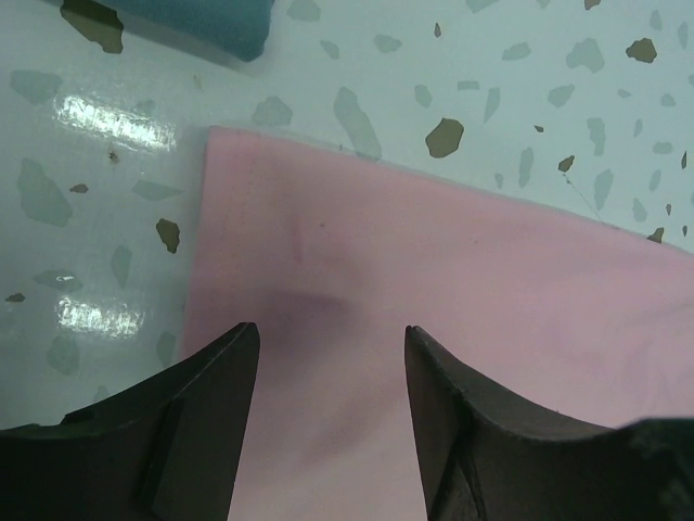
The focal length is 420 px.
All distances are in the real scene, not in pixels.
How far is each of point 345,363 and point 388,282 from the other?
3.9 centimetres

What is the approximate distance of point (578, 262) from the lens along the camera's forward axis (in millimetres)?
214

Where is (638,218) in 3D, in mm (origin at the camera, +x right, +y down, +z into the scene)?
(151, -24, 222)

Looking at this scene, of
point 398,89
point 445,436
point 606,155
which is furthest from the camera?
point 606,155

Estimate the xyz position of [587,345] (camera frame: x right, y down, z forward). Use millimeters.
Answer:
(126, 44, 227)

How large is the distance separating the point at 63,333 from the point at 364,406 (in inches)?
4.78

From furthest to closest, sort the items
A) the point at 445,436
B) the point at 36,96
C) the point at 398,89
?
1. the point at 398,89
2. the point at 36,96
3. the point at 445,436

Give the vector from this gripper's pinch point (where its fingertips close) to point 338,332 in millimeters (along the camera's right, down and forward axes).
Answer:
(2, 5, 31)

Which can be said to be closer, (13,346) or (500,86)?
(13,346)

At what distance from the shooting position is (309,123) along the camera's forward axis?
0.522 ft

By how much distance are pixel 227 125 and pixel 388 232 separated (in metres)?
0.075

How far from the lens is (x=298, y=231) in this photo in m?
0.165

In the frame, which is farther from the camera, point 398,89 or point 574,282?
point 574,282

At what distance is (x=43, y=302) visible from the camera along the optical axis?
14.2 centimetres

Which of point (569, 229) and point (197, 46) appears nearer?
point (197, 46)

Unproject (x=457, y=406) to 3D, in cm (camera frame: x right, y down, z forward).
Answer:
(2.0, 2.7, 8.0)

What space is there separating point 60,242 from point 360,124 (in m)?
0.114

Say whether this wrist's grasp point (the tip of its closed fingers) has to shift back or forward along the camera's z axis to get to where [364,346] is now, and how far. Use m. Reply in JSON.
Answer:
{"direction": "forward", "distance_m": 0.036}

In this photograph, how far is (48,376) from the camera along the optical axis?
0.480 ft

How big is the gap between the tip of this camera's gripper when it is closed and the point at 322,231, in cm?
4.3

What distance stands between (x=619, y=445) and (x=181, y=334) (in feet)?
0.493

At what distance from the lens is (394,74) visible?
0.545 ft

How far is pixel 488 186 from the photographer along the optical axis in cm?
18.9

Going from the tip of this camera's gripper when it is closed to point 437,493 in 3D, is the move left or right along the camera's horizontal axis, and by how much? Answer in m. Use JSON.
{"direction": "right", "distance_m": 0.027}

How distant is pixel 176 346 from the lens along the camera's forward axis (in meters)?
0.158

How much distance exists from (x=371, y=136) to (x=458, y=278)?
2.93 inches

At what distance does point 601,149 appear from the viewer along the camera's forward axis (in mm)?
206
